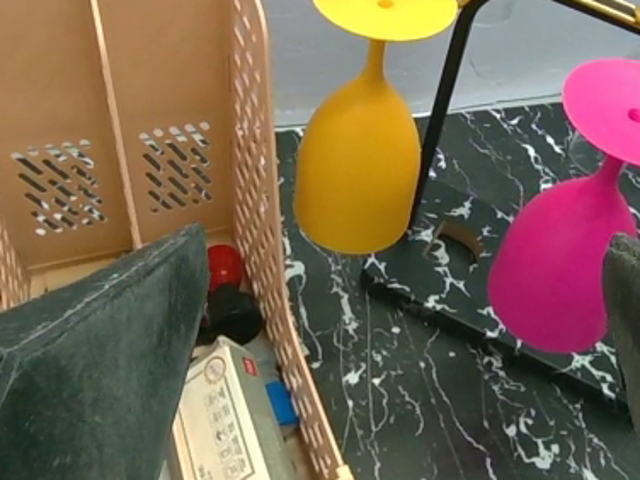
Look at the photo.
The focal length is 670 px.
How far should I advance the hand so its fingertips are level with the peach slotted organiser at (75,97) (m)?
0.223 metres

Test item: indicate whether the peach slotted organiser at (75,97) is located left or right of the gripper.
Left

